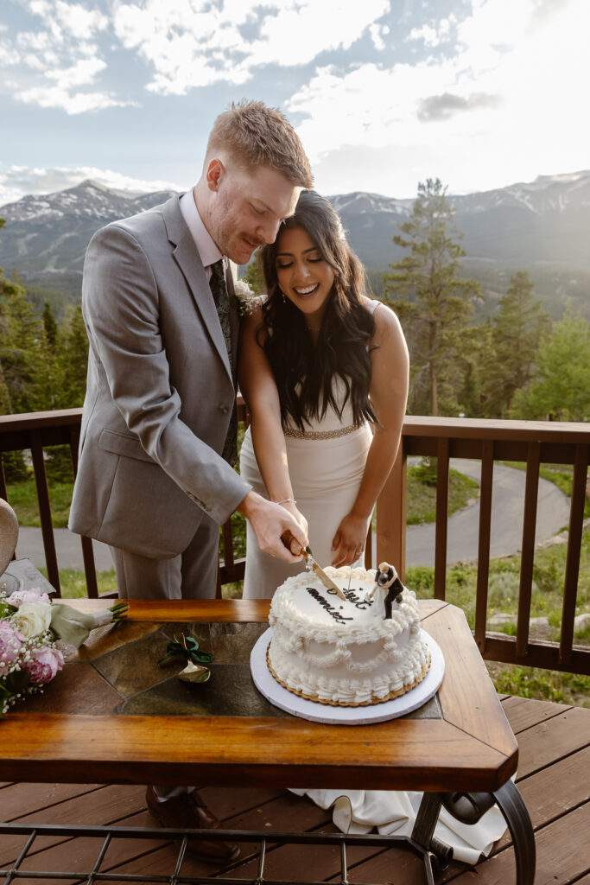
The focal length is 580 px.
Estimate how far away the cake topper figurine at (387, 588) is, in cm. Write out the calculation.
Edges: (392, 565), (375, 607)
True size ≈ 9.2 cm
Size in pixels = √((392 − 375)² + (607 − 565)²) = 45 px
Distance from the camera = focal length × true size ÷ size in pixels = 580 × 9.2 ÷ 45 = 118.6 cm
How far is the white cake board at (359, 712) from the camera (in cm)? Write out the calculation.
Edges: (251, 676), (443, 678)
True size ≈ 39.0 cm
Size in pixels = √((443 − 251)² + (678 − 676)²) = 192 px
Distance from the camera = focal length × true size ÷ size in pixels = 580 × 39.0 ÷ 192 = 117.8 cm
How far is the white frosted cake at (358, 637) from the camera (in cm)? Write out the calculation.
Edges: (267, 652), (428, 652)
True size ≈ 32.8 cm
Size in pixels = 428 − 267 = 161 px
Distance from the camera = focal length × true size ÷ size in pixels = 580 × 32.8 ÷ 161 = 118.2 cm
